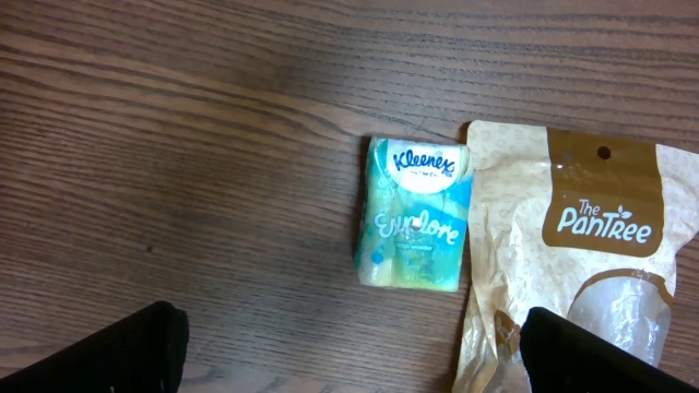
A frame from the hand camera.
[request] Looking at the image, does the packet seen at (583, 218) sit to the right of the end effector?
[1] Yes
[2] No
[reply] 1
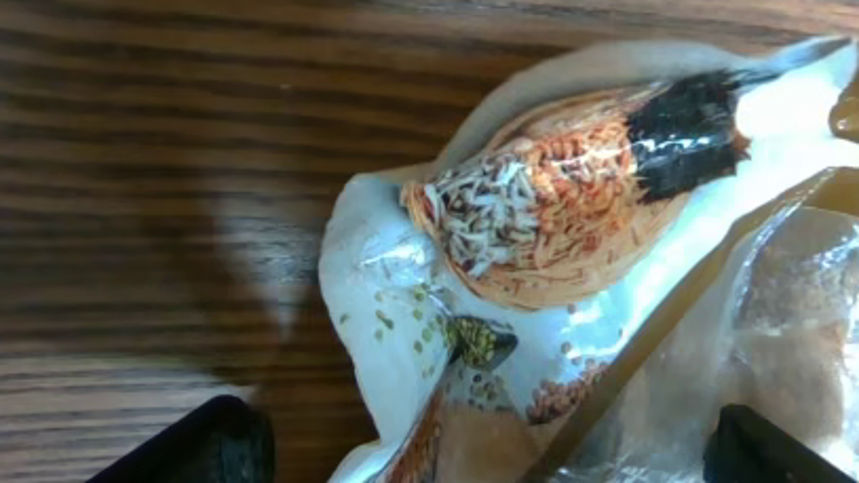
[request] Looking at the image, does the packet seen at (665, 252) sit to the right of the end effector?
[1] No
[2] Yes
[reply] 2
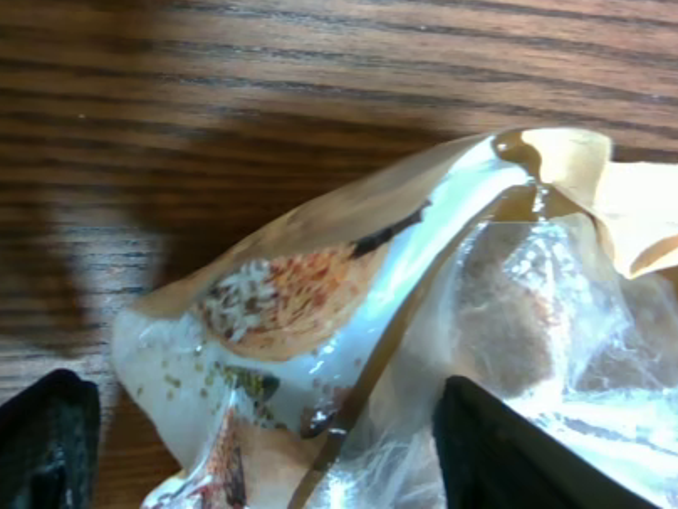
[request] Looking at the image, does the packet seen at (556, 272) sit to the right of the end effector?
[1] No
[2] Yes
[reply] 2
